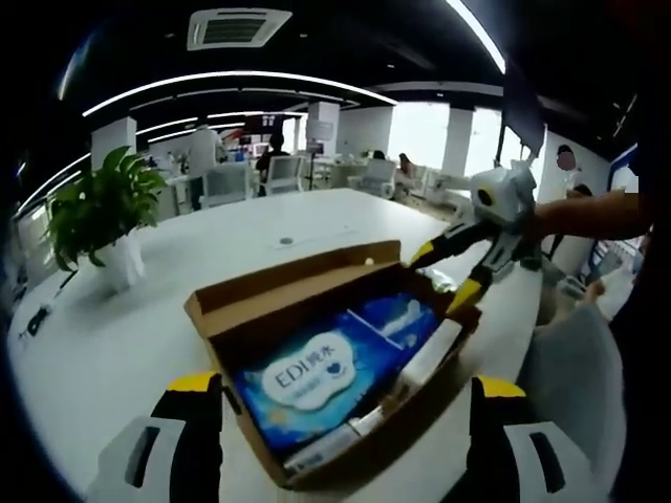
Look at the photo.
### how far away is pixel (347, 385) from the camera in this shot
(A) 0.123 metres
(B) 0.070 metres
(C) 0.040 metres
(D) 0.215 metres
D

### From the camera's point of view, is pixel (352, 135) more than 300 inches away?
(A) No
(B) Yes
A

